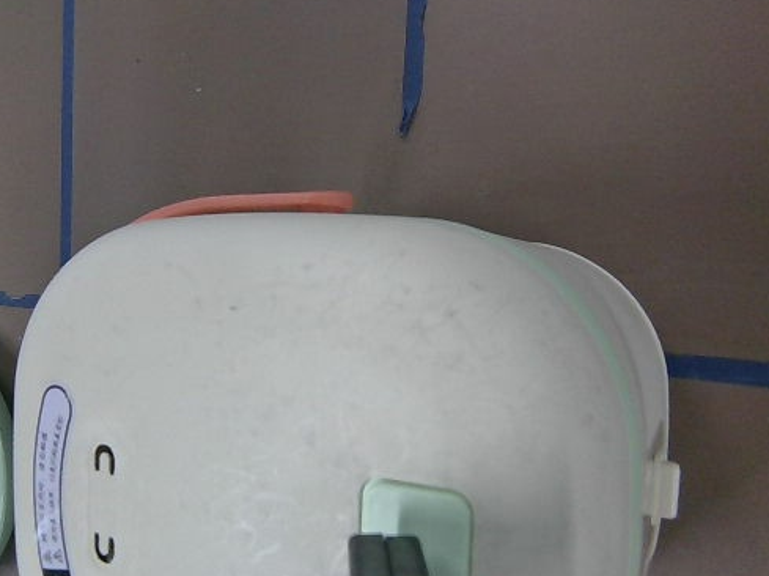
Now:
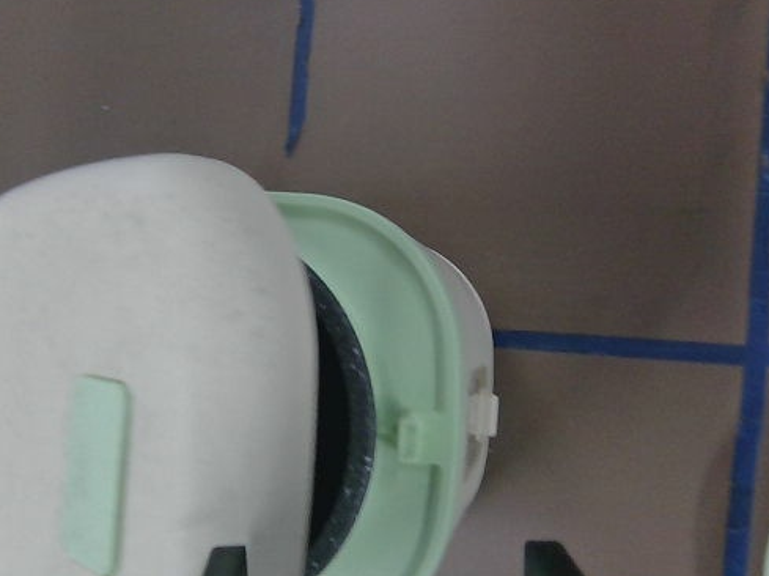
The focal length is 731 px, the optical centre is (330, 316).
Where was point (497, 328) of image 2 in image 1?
[672, 353]
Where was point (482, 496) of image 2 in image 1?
[649, 562]
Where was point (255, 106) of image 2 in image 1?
[363, 79]
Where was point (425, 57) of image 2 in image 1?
[575, 3]
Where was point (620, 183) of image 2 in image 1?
out of view
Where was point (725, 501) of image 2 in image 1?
out of view
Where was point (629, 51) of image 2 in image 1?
out of view
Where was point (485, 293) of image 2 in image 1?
[656, 309]
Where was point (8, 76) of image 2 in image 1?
[99, 60]
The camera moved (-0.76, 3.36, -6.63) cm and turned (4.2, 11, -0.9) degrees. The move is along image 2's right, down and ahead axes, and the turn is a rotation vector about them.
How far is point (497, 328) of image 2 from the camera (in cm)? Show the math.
Same point in image 1: (672, 353)
Lens distortion: small
With the camera's turn undone = (672, 353) rotated by (-4.2, -11, 0.9) degrees = (514, 407)
Disparity in y = 407 - 328 = 79 px
Pixels from centre = 407 - 316 = 91 px
Depth = (focal length * move down - pixels from centre * move ahead) / disparity = (731 * 3.36 - 91 * (-6.63)) / 79 = (2456.16 - (-603.33)) / 79 = 3059.49 / 79 = 38.7 cm
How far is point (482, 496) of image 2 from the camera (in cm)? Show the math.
Same point in image 1: (649, 562)
Lens distortion: small
With the camera's turn undone = (649, 562) rotated by (-4.2, -11, 0.9) degrees = (495, 610)
Disparity in y = 610 - 496 = 114 px
Pixels from centre = 610 - 316 = 294 px
Depth = (focal length * move down - pixels from centre * move ahead) / disparity = (731 * 3.36 - 294 * (-6.63)) / 114 = (2456.16 - (-1949.22)) / 114 = 4405.38 / 114 = 38.6 cm
